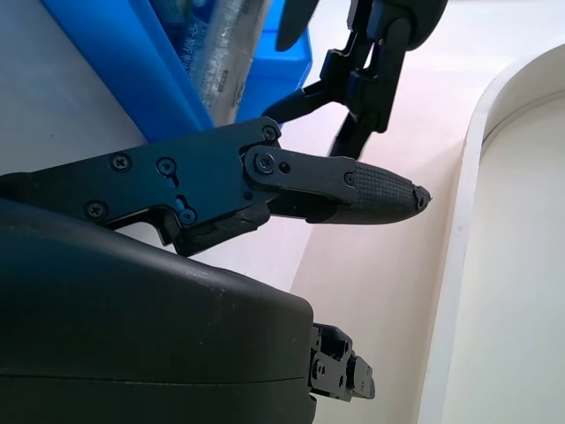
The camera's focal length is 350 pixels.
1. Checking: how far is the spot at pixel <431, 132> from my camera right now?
50.4 centimeters
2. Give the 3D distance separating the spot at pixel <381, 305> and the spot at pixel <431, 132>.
26.1 centimeters
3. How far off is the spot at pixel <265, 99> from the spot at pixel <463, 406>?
36.4 centimeters
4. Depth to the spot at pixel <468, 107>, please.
50.3 centimeters
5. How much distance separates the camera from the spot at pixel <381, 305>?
42.7 centimeters
